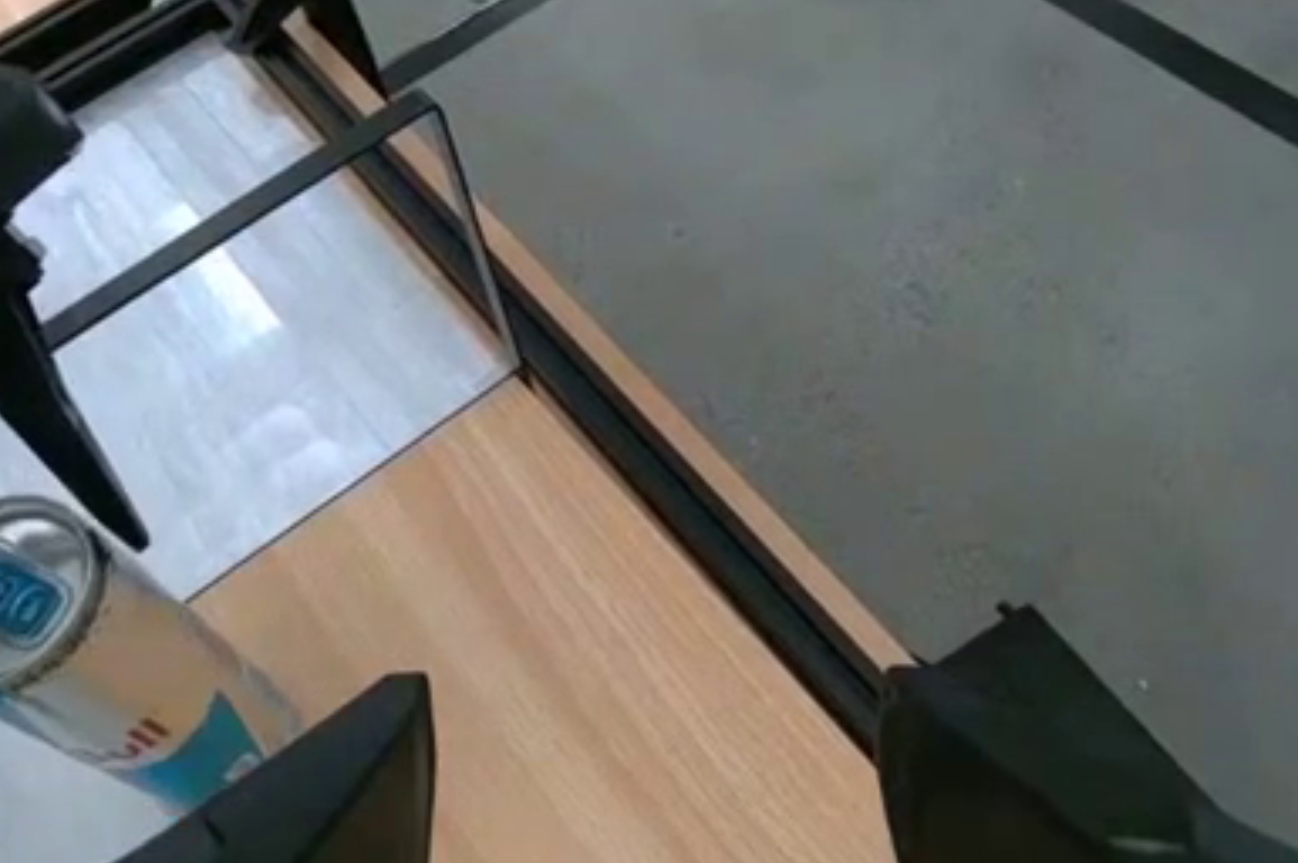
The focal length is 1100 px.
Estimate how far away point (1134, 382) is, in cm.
136.2
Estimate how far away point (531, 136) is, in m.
1.75
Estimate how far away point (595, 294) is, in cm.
157.9
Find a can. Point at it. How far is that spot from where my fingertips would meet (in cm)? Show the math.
Where the fingertips would meet: at (655, 744), depth ≈ 10.9 cm
Can: at (42, 628), depth ≈ 26.3 cm
Ahead = object depth − fingertip depth = 26.3 − 10.9 = 15.4 cm
Right of the fingertips ≈ -13.3 cm
Down from the fingertips ≈ -0.1 cm
Straight-line distance = √(ahead² + right² + down²) = √(15.4² + (-13.3)² + (-0.1)²) = 20.3 cm
